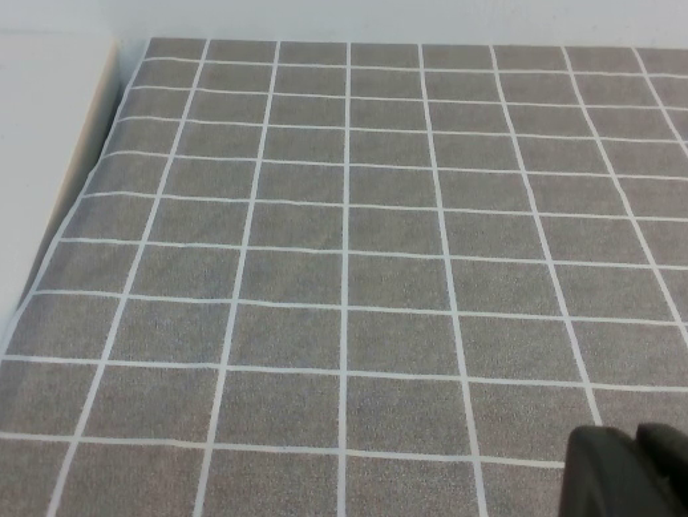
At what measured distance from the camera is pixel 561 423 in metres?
0.32

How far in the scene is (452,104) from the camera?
53.4 centimetres

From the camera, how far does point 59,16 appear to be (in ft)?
1.93

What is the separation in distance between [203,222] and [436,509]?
20.5 centimetres

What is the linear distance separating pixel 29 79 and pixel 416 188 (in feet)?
0.93

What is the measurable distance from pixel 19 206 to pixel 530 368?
0.28 metres

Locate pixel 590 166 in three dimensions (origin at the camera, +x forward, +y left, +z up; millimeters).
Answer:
(480, -144, 54)

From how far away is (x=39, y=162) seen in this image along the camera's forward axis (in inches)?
18.30

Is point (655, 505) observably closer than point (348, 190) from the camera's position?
Yes

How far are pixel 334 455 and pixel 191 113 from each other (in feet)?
0.93

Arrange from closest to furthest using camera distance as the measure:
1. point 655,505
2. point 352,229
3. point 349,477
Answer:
point 655,505
point 349,477
point 352,229

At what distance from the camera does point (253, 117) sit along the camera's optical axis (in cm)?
51.2

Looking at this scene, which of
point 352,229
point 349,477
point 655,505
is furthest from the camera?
point 352,229

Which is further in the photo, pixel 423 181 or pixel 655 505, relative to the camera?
pixel 423 181

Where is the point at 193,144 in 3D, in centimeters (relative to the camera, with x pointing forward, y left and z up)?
(48.5, 9.1, 6.9)

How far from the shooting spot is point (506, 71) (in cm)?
57.3

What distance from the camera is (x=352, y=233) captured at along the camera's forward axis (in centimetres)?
42.2

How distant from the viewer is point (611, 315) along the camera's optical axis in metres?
0.38

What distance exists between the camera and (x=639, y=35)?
58.6 centimetres

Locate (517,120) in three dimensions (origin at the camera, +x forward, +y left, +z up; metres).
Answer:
(0.520, -0.110, 0.088)

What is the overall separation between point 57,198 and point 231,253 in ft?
0.36

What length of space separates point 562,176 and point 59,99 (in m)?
0.32
